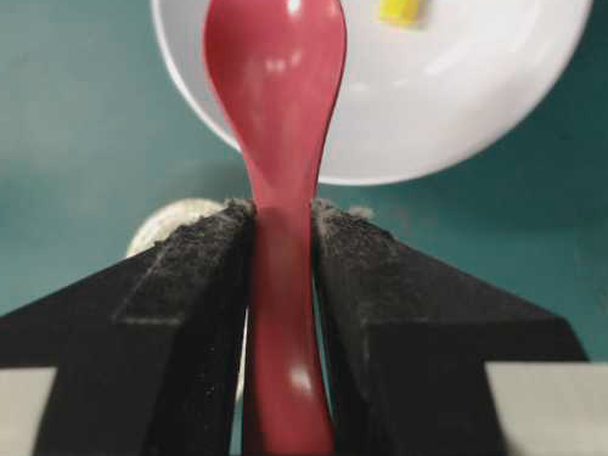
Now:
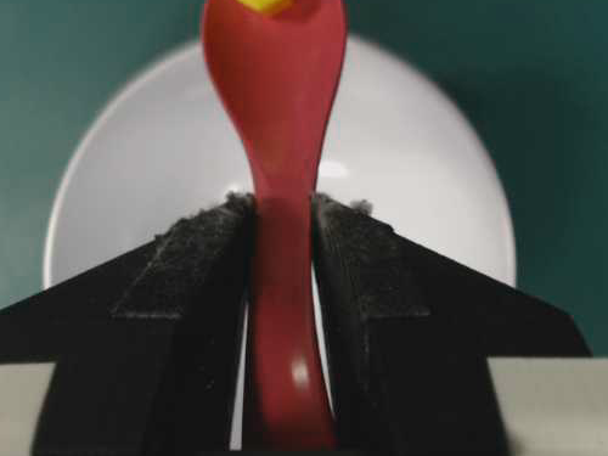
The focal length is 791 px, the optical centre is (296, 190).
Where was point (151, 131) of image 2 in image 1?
out of view
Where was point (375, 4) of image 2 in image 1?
out of view
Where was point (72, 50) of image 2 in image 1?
out of view
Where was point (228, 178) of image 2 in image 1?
out of view
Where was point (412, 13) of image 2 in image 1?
out of view
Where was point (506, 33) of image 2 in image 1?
out of view
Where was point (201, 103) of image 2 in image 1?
out of view
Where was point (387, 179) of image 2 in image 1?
out of view
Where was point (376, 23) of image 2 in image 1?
out of view
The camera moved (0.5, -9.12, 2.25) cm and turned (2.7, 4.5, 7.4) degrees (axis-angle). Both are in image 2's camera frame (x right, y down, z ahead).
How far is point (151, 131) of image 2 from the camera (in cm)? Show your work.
Match in image 1: out of view, so can't triangulate
Depth by eye ≈ 28.0 cm
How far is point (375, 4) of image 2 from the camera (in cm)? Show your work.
Match in image 1: out of view, so can't triangulate
Depth by eye ≈ 32.0 cm
